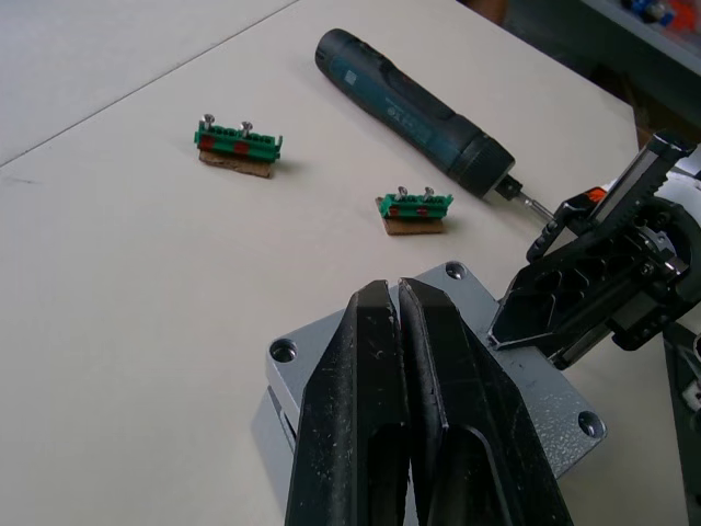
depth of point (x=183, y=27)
300 mm
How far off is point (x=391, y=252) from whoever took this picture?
252 mm
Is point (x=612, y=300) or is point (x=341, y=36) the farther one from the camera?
Point (x=341, y=36)
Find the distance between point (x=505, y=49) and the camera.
450 mm
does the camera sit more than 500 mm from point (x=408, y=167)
No
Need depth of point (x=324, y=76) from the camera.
325 mm
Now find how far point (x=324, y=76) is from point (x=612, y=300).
260 mm
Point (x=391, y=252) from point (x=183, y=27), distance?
219 mm
